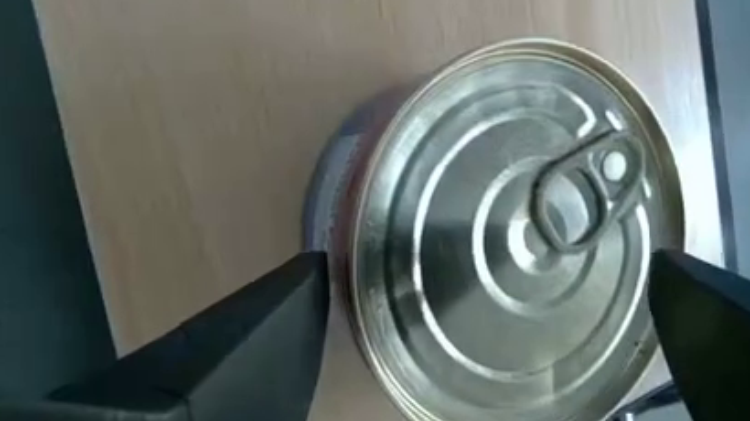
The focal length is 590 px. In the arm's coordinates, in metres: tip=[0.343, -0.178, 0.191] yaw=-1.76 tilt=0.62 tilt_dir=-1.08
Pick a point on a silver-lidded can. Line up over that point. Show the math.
Silver-lidded can: pixel (513, 240)
Going straight down, the gripper lands at: (478, 268)
Offset right in the picture ≈ 0.007 m
Offset up in the picture ≈ 0.005 m
Picture right, in the arm's axes = (cos(yaw), sin(yaw)) = (cos(-1.76), sin(-1.76)) = (-0.188, -0.982)
Picture up, in the arm's axes = (-sin(yaw), cos(yaw)) = (0.982, -0.188)
Move = offset right × picture right + offset up × picture up = 0.007 × (-0.188, -0.982) + 0.005 × (0.982, -0.188) = (0.004, -0.008) m
New position = tip + move = (0.343, -0.178) + (0.004, -0.008) = (0.347, -0.186) m
Distance to move = √(0.004² + (-0.008)²) = 0.009 m
Lined up to begin with (within 0.02 m)? 0.009 < 0.02, so yes
